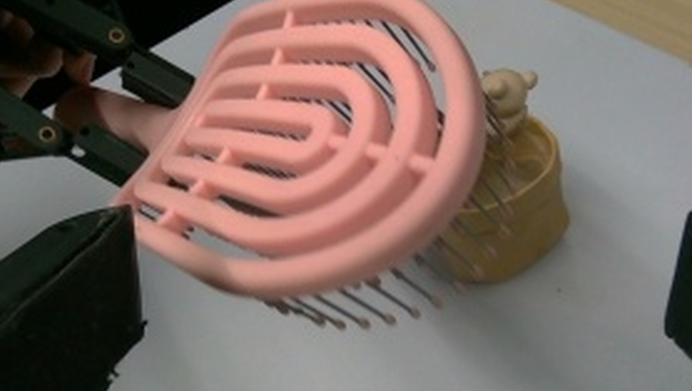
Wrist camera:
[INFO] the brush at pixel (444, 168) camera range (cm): 9.3
